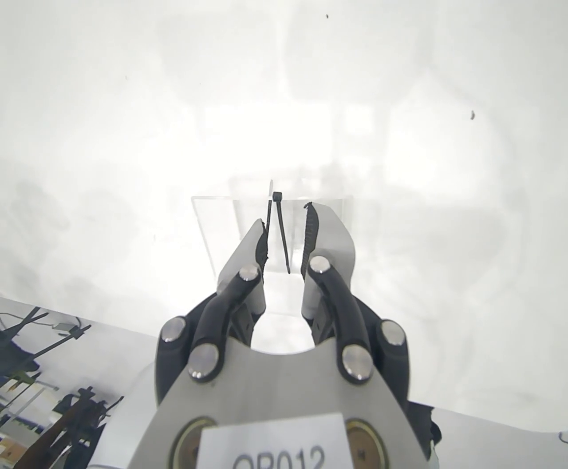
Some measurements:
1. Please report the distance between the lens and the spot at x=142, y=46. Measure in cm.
12.3 centimeters
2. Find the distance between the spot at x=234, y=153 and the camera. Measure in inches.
5.6 inches
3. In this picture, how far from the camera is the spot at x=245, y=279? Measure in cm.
7.2 centimeters
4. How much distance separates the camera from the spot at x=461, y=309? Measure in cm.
16.0 centimeters
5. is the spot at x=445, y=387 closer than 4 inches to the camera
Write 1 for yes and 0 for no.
0
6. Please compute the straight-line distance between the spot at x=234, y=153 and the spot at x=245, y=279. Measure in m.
0.103 meters
